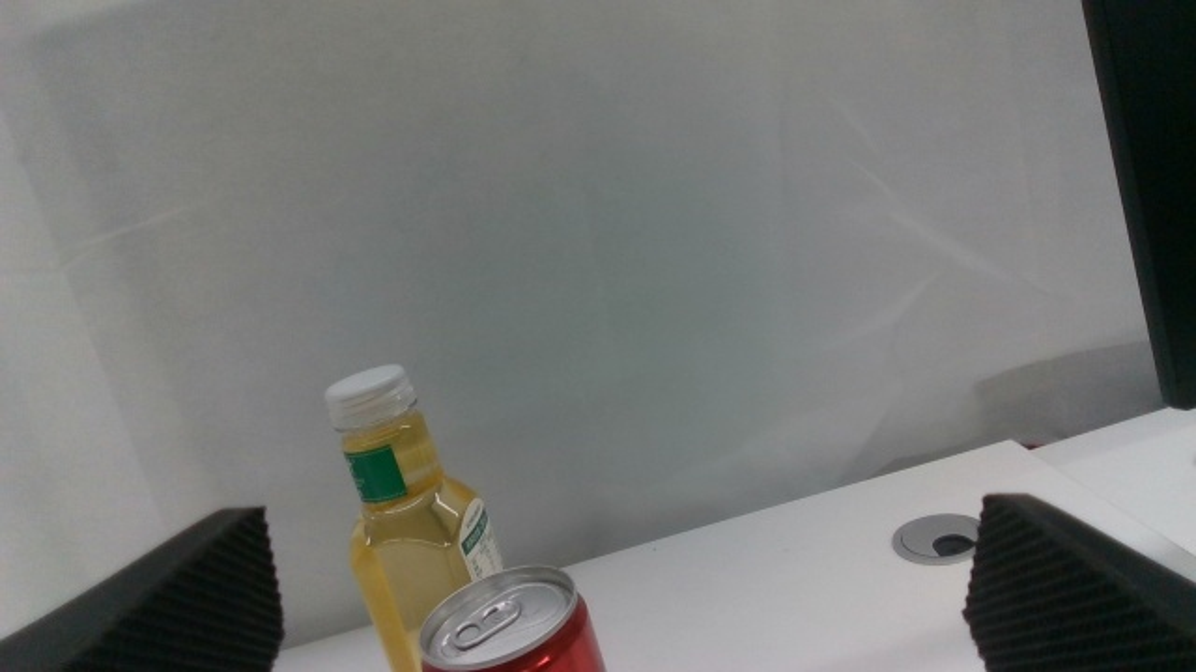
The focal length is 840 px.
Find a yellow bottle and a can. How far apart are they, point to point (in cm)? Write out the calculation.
Yellow bottle: at (404, 532), depth ≈ 40.4 cm
Can: at (514, 631), depth ≈ 26.5 cm
Offset in the image plane ≈ 6.5 cm
Depth offset = 40.4 - 26.5 = 13.9 cm
Total distance = √(offset in the image plane² + depth offset²) = √(6.5² + 13.9²) = 15.3 cm
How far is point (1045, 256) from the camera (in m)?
0.65
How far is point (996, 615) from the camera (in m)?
0.11
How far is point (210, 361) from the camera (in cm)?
57.9
